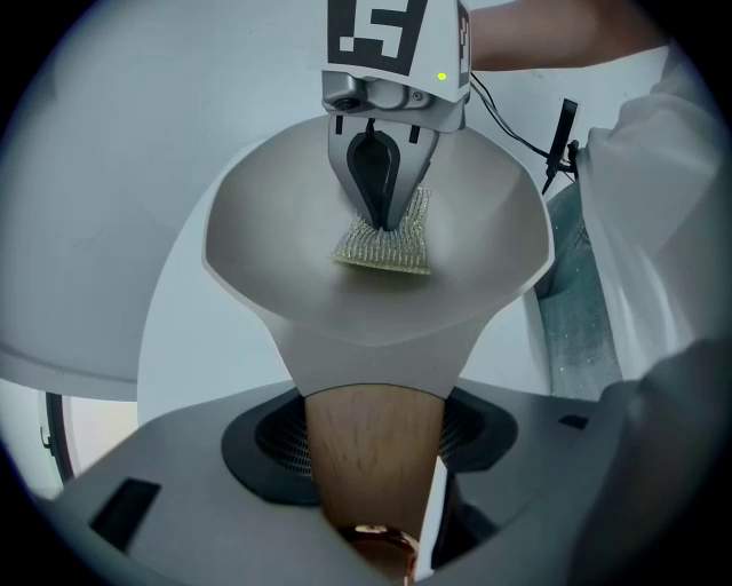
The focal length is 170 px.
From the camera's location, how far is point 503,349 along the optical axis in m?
0.152

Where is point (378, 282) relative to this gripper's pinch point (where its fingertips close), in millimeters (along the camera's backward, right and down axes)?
(-63, 3, -63)

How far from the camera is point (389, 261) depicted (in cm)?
15.5

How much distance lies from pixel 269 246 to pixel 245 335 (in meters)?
0.111

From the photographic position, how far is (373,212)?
0.534 feet

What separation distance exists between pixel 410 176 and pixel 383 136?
0.038 m

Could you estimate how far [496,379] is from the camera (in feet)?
0.472

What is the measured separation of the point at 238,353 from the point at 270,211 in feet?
0.581

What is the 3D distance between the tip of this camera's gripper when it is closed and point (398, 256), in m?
0.100

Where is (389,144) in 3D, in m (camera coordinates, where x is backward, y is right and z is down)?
(-0.110, 0.018, -0.115)

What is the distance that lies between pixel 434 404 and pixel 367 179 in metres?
0.183

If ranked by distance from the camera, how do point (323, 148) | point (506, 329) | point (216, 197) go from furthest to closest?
1. point (323, 148)
2. point (506, 329)
3. point (216, 197)

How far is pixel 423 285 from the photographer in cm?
16.0

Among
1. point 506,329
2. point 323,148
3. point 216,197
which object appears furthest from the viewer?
point 323,148

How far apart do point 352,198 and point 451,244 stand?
12.1 cm

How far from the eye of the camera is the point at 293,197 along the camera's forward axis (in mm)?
206

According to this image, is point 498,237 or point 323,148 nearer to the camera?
point 498,237

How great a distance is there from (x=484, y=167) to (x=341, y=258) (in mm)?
200

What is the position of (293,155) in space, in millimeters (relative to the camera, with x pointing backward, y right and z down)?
(-190, -101, -189)

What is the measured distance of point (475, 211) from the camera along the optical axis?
6.80 inches

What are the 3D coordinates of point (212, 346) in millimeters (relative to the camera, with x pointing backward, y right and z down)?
(-178, -205, 72)

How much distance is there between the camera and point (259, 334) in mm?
180

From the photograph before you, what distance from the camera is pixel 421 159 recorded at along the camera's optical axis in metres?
0.110

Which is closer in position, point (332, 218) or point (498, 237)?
point (498, 237)

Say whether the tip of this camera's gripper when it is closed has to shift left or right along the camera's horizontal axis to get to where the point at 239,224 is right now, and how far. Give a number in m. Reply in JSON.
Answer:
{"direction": "left", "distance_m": 0.138}

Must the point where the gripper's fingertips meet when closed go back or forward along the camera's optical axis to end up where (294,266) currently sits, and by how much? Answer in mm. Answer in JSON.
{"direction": "forward", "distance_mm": 65}

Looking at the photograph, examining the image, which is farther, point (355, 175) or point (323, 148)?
point (323, 148)
